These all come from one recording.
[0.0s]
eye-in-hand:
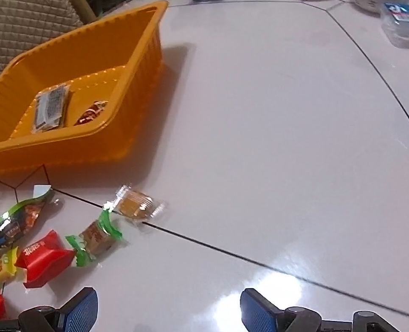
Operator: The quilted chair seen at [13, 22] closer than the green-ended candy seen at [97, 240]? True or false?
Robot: false
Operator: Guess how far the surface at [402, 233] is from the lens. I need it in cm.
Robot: From the viewpoint of this photo, the surface at [402, 233] is 17.7 centimetres away.
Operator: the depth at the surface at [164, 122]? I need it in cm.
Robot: Measured from the camera, the surface at [164, 122] is 30.5 centimetres away.
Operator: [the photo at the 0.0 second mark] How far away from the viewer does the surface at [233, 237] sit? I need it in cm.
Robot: As far as I can tell, the surface at [233, 237] is 21.1 centimetres from the camera.
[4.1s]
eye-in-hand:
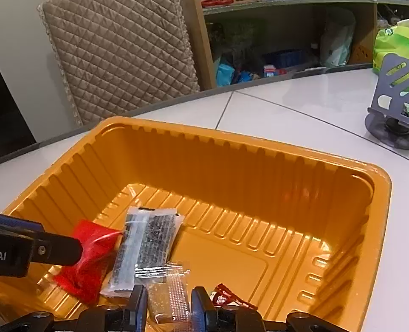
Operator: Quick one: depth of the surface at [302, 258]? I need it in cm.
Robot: In camera coordinates, the surface at [302, 258] has a depth of 23.2 centimetres.
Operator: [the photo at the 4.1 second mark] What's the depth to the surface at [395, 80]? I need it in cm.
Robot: From where the picture was taken, the surface at [395, 80] is about 30.6 centimetres away.
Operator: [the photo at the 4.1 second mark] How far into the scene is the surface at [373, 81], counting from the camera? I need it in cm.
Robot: The picture puts the surface at [373, 81] at a depth of 46.1 centimetres.
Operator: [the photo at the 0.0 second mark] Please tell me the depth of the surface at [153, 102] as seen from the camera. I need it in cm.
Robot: Seen from the camera, the surface at [153, 102] lies at a depth of 32.9 centimetres.
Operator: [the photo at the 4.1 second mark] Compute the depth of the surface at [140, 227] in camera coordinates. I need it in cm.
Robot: The surface at [140, 227] sits 25.0 centimetres from the camera.
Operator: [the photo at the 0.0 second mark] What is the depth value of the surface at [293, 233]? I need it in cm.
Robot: From the lens, the surface at [293, 233] is about 20.1 centimetres away.
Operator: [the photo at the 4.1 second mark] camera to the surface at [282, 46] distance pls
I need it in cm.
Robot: The surface at [282, 46] appears at a camera distance of 124.0 centimetres.
